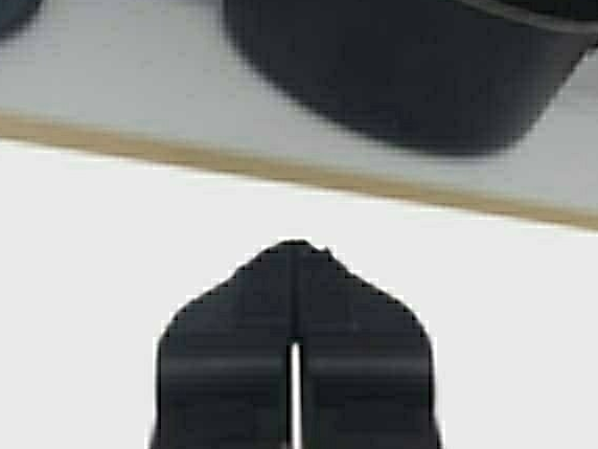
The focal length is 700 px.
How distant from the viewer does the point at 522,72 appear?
0.37m

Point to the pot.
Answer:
(408, 63)

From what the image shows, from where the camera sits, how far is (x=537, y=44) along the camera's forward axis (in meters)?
0.37

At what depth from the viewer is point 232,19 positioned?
0.43 metres

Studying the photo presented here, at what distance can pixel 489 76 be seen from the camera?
0.37 m

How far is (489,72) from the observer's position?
0.37 m

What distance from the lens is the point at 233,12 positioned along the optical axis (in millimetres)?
421
